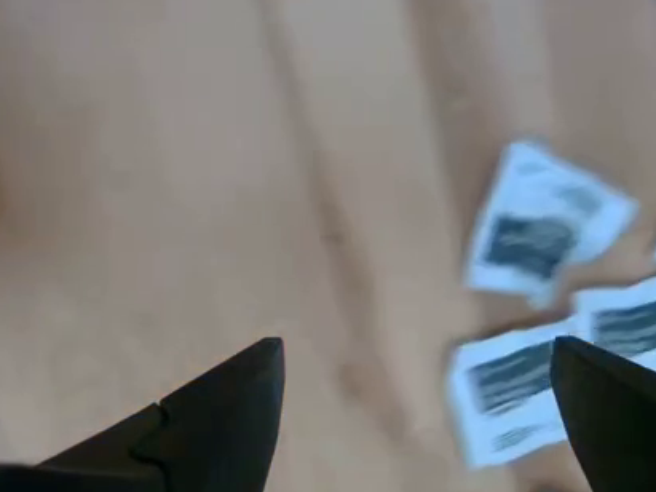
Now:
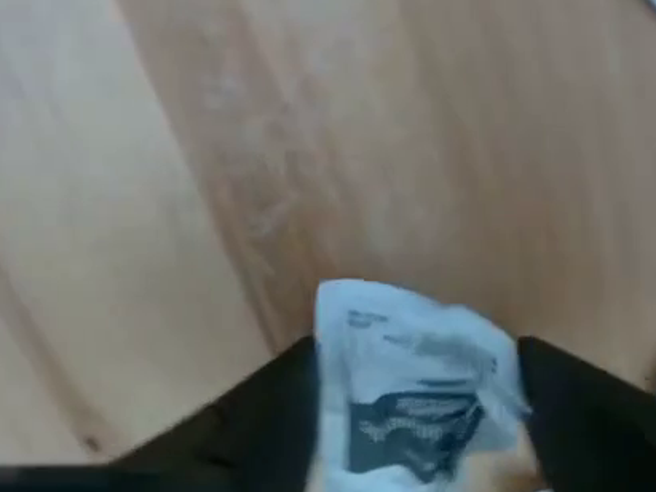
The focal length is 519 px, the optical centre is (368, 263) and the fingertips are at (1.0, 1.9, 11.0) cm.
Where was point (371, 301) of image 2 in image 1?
[537, 159]
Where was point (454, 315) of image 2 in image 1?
[584, 175]
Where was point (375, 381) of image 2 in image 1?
[521, 208]
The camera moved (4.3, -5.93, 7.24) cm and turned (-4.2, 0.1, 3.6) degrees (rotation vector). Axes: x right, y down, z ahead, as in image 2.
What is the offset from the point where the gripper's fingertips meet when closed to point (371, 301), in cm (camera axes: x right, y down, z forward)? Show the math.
In image 1: (537, 159)
Lens distortion: small
With the camera's turn undone = (537, 159) rotated by (4.2, -0.1, -3.6) degrees = (531, 108)
Shift in y = 108 - 301 = -193 px
Pixels from centre = 108 - 263 = -155 px
Depth = (focal length * move down - pixels from centre * move ahead) / shift = (519 * (-5.93) - (-155) * 7.24) / (-193) = (-3077.67 - (-1122.2)) / (-193) = -1955.47 / (-193) = 10.1 cm
Right of the camera = (x - centre x) * depth / focal length = (371 - 368) * 10.1 / 519 = 0.1 cm
Down from the camera = (y - centre y) * depth / focal length = (301 - 263) * 10.1 / 519 = 0.7 cm
Offset = (right, down, depth) - fingertips = (0.1, 0.7, 10.1) - (1.0, 1.9, 11.0) = (-0.9, -1.2, -0.9) cm
Would closing now pinch that exact spot? maybe
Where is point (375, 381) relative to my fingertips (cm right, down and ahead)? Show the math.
In image 1: (521, 208)
Lens distortion: small
With the camera's turn undone = (521, 208) rotated by (4.2, -0.1, -3.6) degrees = (517, 160)
Shift in y = 160 - 381 = -221 px
Pixels from centre = 160 - 263 = -103 px
Depth = (focal length * move down - pixels from centre * move ahead) / shift = (519 * (-5.93) - (-103) * 7.24) / (-221) = (-3077.67 - (-745.72)) / (-221) = -2331.95 / (-221) = 10.6 cm
Right of the camera = (x - centre x) * depth / focal length = (375 - 368) * 10.6 / 519 = 0.1 cm
Down from the camera = (y - centre y) * depth / focal length = (381 - 263) * 10.6 / 519 = 2.4 cm
Offset = (right, down, depth) - fingertips = (0.1, 2.4, 10.6) - (1.0, 1.9, 11.0) = (-0.9, 0.5, -0.4) cm
Would closing now pinch that exact spot? yes
